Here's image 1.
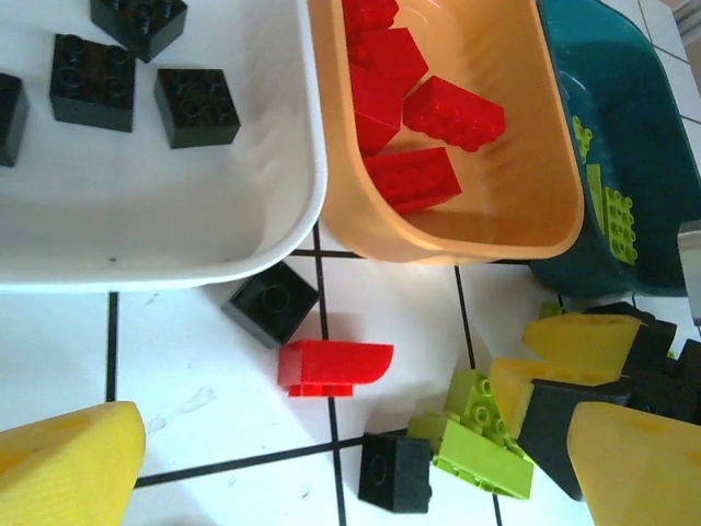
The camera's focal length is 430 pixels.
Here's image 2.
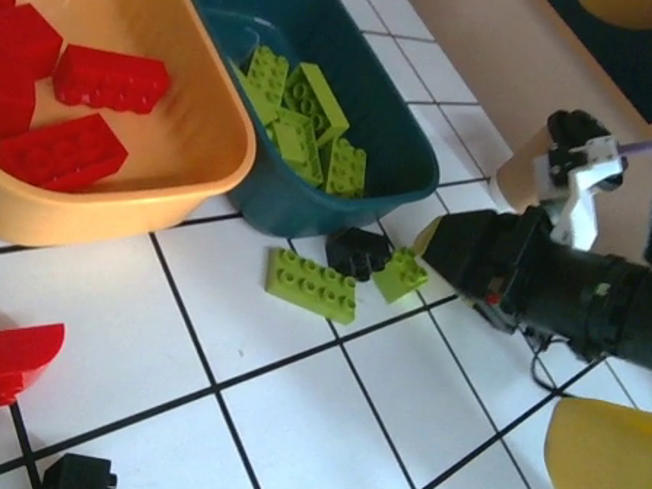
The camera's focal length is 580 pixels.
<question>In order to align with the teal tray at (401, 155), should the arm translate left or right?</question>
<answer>right</answer>
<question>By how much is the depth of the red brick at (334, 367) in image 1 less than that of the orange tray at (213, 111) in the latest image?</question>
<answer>6.3 in</answer>
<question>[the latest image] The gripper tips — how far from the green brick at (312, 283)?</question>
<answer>10.9 in</answer>
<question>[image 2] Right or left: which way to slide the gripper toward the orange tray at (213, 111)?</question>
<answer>left</answer>
